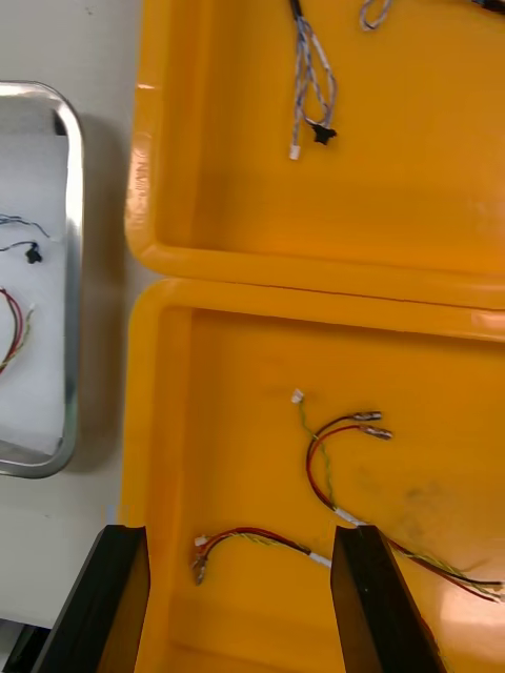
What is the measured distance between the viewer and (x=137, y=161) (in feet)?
0.70

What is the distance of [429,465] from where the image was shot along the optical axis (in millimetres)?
276

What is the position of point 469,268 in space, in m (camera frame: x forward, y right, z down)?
(0.258, 0.142, -0.042)

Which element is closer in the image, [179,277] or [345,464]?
[179,277]

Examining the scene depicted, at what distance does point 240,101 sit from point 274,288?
136 millimetres

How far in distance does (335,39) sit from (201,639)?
430mm

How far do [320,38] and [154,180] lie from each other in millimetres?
144

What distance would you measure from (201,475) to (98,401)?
94 mm

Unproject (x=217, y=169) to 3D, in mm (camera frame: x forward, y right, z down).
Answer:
(270, -17, -109)

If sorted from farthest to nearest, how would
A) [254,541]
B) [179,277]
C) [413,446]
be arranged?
[254,541]
[413,446]
[179,277]

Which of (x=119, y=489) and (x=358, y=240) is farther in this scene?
(x=119, y=489)

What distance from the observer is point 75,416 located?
27.5cm

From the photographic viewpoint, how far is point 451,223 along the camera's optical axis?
0.841ft

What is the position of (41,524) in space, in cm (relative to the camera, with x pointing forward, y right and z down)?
(32.9, -16.1, 15.1)

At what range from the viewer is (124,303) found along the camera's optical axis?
296 millimetres

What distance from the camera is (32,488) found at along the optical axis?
0.33m

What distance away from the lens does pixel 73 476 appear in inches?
12.57

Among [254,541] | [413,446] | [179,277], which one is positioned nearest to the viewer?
[179,277]

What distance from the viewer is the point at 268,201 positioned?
269 millimetres

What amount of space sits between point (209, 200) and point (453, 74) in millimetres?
165

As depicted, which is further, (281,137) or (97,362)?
(97,362)

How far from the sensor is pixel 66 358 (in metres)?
0.27

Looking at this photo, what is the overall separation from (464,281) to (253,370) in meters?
0.14
